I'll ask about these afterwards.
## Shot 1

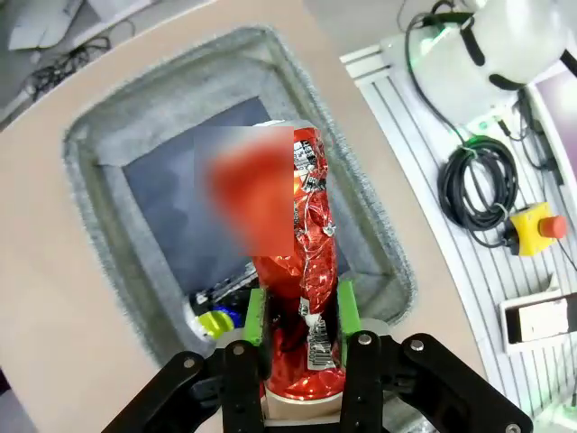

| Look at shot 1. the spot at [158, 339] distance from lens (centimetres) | 25.8 |
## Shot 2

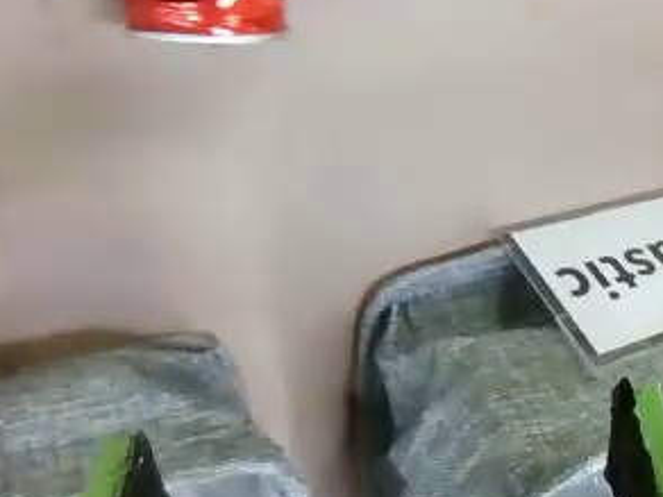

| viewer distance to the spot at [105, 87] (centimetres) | 26.6 |
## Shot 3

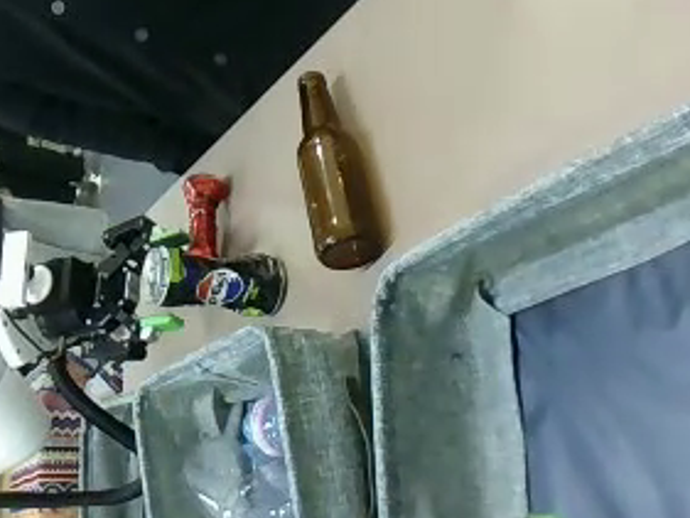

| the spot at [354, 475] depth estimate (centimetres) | 62.2 |
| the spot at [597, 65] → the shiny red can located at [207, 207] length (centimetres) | 55.3 |
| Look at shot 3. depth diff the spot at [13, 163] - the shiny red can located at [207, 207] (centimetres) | 352.9 |
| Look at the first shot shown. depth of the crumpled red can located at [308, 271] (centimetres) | 13.0 |
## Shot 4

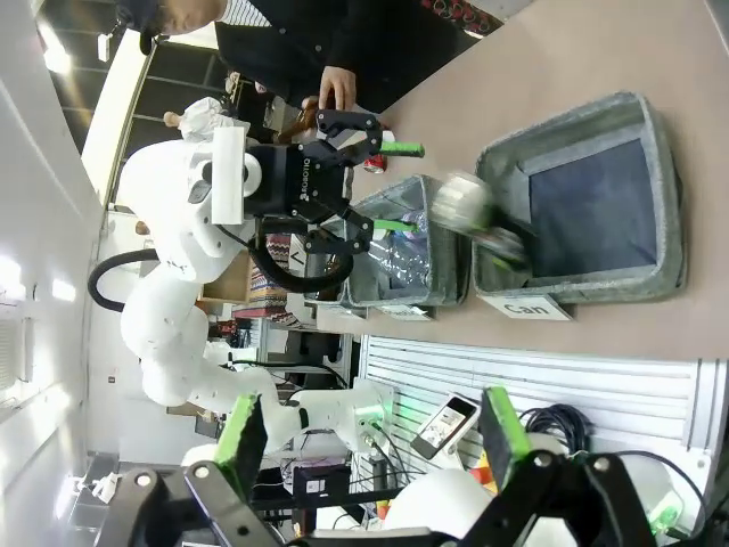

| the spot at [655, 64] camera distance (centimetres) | 38.3 |
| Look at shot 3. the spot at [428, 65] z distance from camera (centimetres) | 68.2 |
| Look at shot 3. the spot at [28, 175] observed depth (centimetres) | 453.6 |
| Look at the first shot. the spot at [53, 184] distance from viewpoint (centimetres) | 31.1 |
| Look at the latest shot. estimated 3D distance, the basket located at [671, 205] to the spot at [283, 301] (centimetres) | 218.0 |
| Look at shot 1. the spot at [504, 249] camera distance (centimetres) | 48.3 |
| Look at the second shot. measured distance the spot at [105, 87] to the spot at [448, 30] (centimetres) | 13.1 |
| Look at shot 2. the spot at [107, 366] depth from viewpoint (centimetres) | 28.4 |
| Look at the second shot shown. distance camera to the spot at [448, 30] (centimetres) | 30.7 |
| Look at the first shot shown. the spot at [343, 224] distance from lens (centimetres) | 32.0 |
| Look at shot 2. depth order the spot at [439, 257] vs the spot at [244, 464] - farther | spot at [439, 257] |
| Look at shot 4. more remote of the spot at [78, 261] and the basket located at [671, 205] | spot at [78, 261] |
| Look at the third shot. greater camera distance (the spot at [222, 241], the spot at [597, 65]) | spot at [222, 241] |
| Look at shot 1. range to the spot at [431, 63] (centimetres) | 42.2 |
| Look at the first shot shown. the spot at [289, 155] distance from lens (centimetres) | 12.1 |
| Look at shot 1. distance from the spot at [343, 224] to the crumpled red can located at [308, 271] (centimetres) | 19.7 |
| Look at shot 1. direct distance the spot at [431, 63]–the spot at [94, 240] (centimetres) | 49.0 |
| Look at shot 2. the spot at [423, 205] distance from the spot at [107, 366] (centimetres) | 14.1 |
